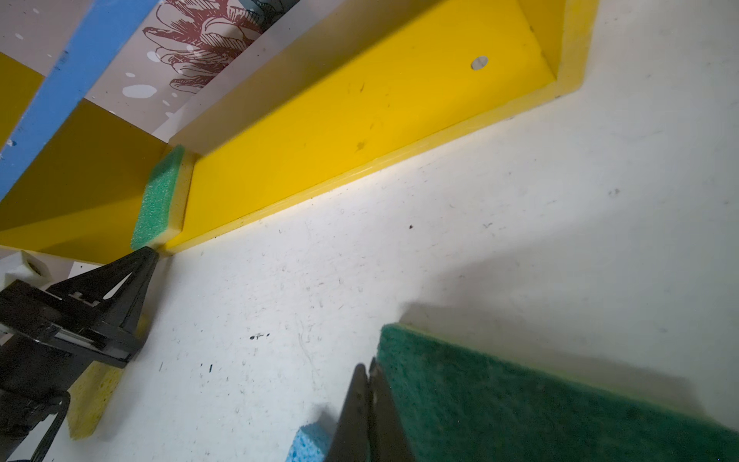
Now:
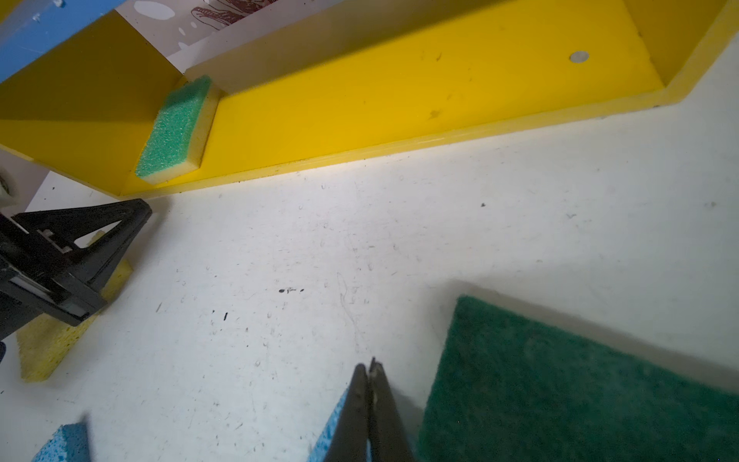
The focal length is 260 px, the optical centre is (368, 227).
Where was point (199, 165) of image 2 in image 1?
[181, 229]
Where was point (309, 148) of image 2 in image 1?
[263, 197]
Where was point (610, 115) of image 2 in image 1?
[518, 114]
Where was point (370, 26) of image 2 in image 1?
[306, 69]
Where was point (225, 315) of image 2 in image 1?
[210, 367]
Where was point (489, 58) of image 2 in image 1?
[403, 80]
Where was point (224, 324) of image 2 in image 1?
[210, 376]
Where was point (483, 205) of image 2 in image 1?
[411, 226]
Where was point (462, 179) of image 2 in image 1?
[392, 204]
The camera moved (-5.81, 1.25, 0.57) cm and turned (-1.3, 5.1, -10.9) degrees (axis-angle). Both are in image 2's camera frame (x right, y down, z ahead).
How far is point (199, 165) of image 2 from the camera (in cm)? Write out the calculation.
Match in image 1: (181, 229)
Lens distortion: small
With the camera's turn undone = (181, 229) rotated by (1.3, -5.1, 10.9) degrees = (147, 183)
Shift in x = 147 - 199 = -52 px
Pixels from centre = 147 - 368 = -221 px
Depth = (focal length * move right - pixels from centre * move ahead) / shift = (260 * (-5.81) - (-221) * 0.57) / (-52) = (-1510.6 - (-125.97)) / (-52) = -1384.63 / (-52) = 26.6 cm
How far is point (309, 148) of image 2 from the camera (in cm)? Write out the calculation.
Match in image 1: (263, 197)
Lens distortion: small
With the camera's turn undone = (263, 197) rotated by (1.3, -5.1, 10.9) degrees = (243, 167)
Shift in x = 243 - 309 = -66 px
Pixels from centre = 243 - 368 = -125 px
Depth = (focal length * move right - pixels from centre * move ahead) / shift = (260 * (-5.81) - (-125) * 0.57) / (-66) = (-1510.6 - (-71.25)) / (-66) = -1439.35 / (-66) = 21.8 cm
